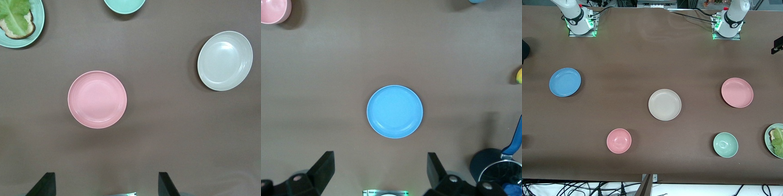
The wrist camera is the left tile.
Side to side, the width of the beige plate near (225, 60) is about 7.8 inches.
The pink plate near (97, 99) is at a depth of 24.0 inches.
